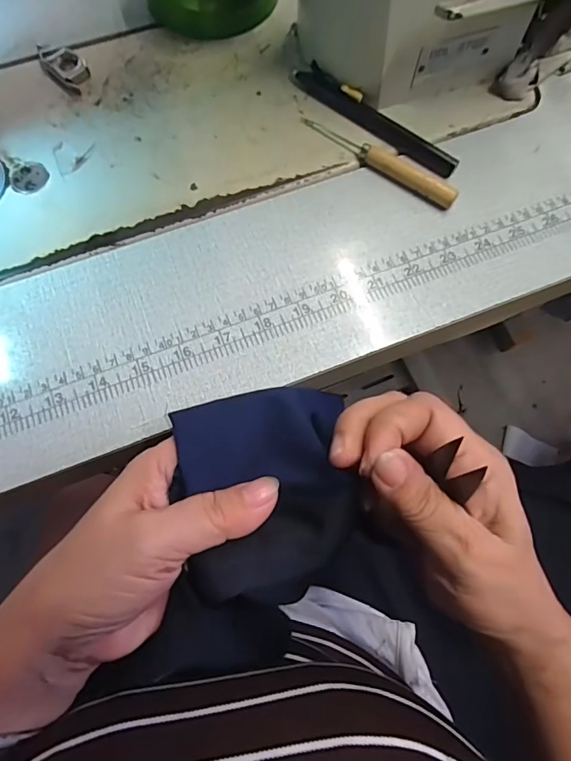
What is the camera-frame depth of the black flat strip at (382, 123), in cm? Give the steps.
Opposite edges: (298, 70), (451, 175)
Physical span across the line of sight ≈ 13.0 cm
Span in the image = √((451 - 298)² + (175 - 70)²) = 186 px
Focal length ≈ 450 px
Distance from the camera = focal length × physical span / span in the image = 450 × 13.0 / 186 = 31.5 cm
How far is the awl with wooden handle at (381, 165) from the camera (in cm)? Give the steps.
Opposite edges: (306, 118), (453, 204)
Physical span across the line of sight ≈ 11.5 cm
Span in the image = √((453 - 306)² + (204 - 118)²) = 170 px
Distance from the camera = focal length × physical span / span in the image = 450 × 11.5 / 170 = 30.4 cm
